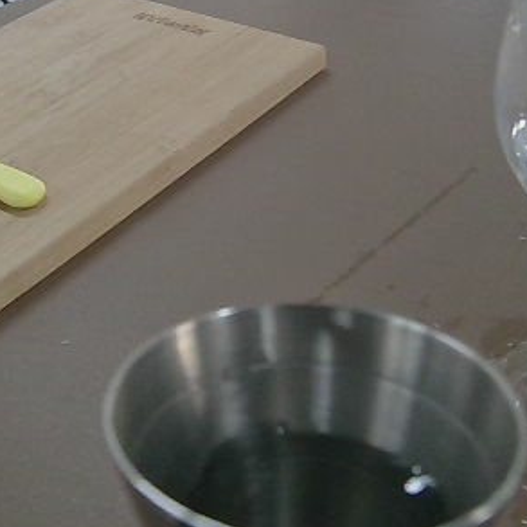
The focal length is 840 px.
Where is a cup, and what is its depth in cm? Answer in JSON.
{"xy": [313, 455], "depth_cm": 21.3}
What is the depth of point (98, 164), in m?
0.464
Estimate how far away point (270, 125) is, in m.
0.508
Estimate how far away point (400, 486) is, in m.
0.206
